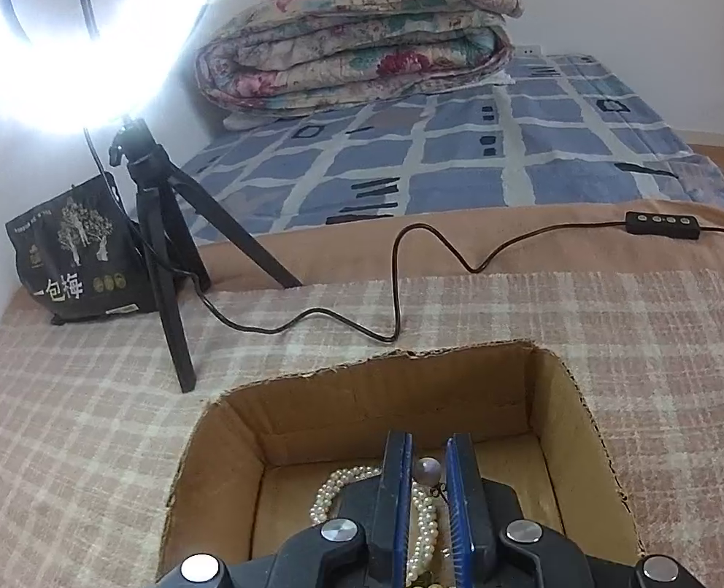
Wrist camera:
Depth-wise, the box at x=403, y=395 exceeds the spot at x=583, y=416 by 6 cm.
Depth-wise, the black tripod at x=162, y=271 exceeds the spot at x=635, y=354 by 8 cm.
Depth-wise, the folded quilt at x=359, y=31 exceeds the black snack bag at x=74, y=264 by 44 cm.
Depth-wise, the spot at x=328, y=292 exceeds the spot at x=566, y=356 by 12 cm.
